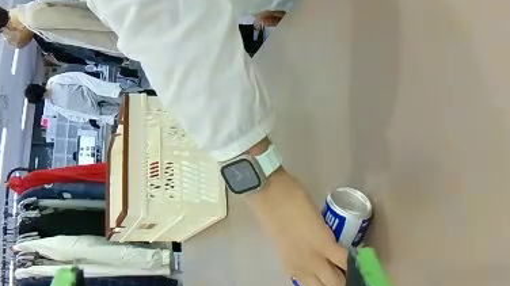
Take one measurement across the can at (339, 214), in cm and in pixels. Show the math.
Physical size ≈ 5.3 cm
Endpoints: (323, 207), (369, 226)
Size in the image = √((369 − 323)² + (226 − 207)²) = 50 px
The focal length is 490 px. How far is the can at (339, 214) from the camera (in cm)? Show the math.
Depth = focal length × physical size ÷ size in the image = 490 × 5.3 ÷ 50 = 51.9 cm
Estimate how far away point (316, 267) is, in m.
0.464
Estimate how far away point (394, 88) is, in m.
0.483
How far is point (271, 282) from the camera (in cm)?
72.8
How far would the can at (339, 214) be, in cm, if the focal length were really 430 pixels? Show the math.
Depth = focal length × physical size ÷ size in the image = 430 × 5.3 ÷ 50 = 45.6 cm
